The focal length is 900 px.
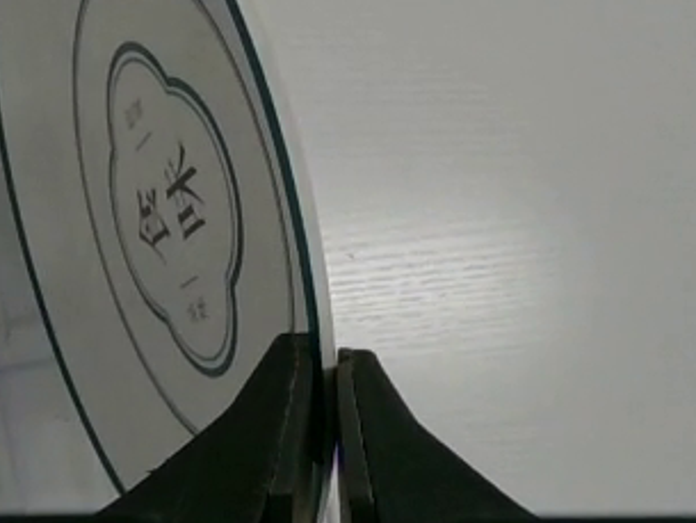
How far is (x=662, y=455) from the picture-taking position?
0.420 m

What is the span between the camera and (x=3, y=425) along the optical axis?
0.353 metres

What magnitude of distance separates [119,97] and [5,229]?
17.2 centimetres

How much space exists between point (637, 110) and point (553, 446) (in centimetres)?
16.0

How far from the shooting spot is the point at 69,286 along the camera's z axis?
0.272m

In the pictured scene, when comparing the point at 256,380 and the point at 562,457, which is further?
the point at 562,457

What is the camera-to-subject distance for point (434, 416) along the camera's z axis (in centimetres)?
39.5

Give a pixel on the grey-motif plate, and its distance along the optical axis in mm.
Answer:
[149, 224], 214 mm

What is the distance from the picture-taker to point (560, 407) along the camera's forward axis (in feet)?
1.340

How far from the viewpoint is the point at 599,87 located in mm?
417

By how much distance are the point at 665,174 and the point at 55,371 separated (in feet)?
0.942

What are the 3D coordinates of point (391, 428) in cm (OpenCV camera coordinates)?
(0.5, 1.9, 10.5)

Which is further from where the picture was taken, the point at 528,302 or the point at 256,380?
the point at 528,302

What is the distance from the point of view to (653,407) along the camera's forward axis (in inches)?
16.52

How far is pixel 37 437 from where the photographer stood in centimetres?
35.6

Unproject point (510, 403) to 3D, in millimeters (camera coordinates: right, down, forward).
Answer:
(72, 63, 403)

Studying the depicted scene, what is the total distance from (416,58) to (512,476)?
0.624 feet

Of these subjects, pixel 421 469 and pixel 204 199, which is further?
pixel 204 199
